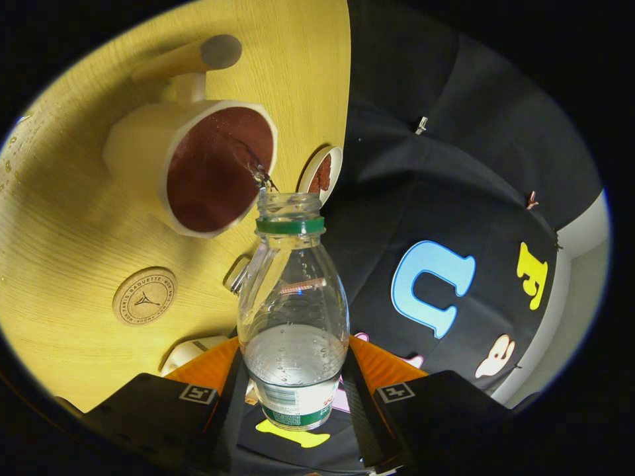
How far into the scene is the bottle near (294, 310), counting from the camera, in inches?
4 inches

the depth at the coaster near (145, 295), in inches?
7 inches

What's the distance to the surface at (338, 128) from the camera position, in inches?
20 inches

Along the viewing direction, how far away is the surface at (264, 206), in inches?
4 inches

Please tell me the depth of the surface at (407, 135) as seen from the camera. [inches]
31 inches

